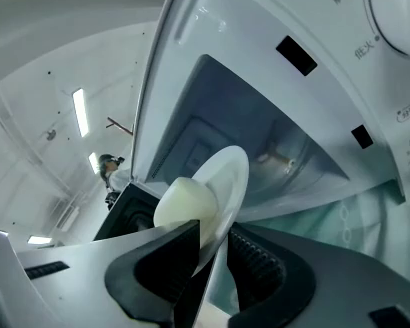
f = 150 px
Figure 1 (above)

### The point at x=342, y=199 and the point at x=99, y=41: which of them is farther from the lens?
The point at x=99, y=41.

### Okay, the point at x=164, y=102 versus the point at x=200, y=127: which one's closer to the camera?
The point at x=164, y=102.

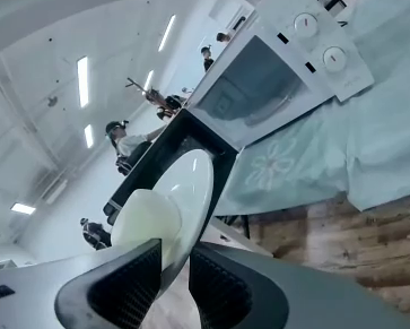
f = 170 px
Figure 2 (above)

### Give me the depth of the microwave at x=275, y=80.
362 millimetres.

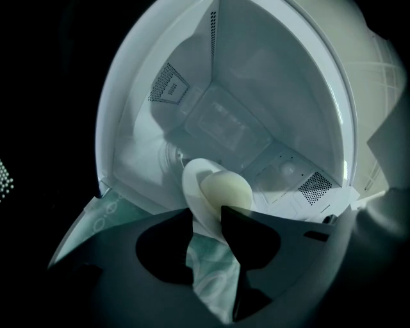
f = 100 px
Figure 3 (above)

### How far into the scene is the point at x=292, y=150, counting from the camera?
221 millimetres.

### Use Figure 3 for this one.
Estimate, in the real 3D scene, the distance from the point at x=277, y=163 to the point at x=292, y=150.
57 millimetres.

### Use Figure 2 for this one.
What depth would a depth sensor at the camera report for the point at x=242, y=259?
82 millimetres.

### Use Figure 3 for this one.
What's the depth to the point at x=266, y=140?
310 millimetres.

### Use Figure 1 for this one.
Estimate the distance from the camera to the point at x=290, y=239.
72 millimetres.

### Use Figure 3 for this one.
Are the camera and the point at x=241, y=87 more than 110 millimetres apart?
Yep.

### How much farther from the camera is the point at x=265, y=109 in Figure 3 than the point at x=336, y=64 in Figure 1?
152 millimetres.

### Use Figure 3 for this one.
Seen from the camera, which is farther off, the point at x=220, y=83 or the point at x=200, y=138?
The point at x=200, y=138.

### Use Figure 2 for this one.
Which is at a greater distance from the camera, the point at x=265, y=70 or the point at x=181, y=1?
The point at x=181, y=1.

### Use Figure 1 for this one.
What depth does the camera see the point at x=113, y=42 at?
2513 millimetres.

